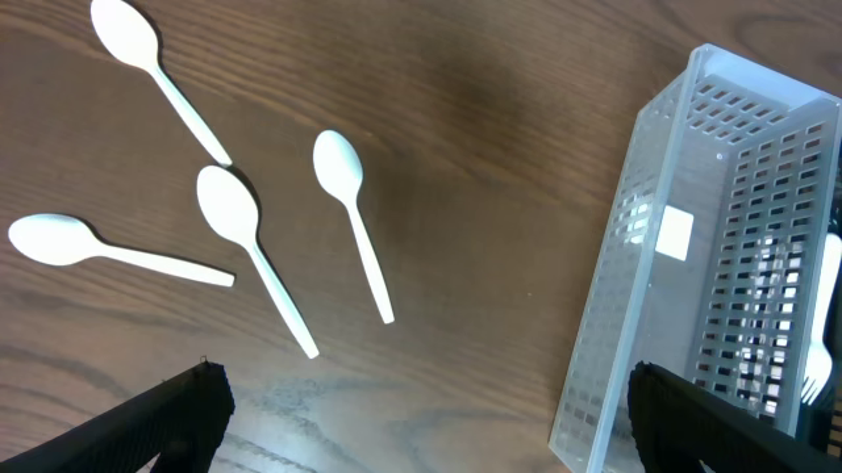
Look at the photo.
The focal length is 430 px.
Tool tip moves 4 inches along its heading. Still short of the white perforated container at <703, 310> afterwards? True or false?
True
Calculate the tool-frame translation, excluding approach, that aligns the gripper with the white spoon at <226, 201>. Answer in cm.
To center the white spoon at <226, 201> on the tool axis, the gripper moves 15.6 centimetres to the left and 5.1 centimetres down.
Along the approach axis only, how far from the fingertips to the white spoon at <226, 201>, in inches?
9.6 inches more.
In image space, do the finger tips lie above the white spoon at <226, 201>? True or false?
False.
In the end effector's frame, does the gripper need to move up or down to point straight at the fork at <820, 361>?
To aim directly at the fork at <820, 361>, the end effector must shift, in its own frame, down.
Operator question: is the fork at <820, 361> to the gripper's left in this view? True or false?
False
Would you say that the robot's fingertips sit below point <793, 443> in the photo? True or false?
False.
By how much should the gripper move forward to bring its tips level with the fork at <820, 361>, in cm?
I'd say 21.4 centimetres.
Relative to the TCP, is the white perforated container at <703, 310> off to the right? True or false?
True
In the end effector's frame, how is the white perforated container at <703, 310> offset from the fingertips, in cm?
Go 24.7 centimetres to the right, 15.1 centimetres down and 23.8 centimetres forward.
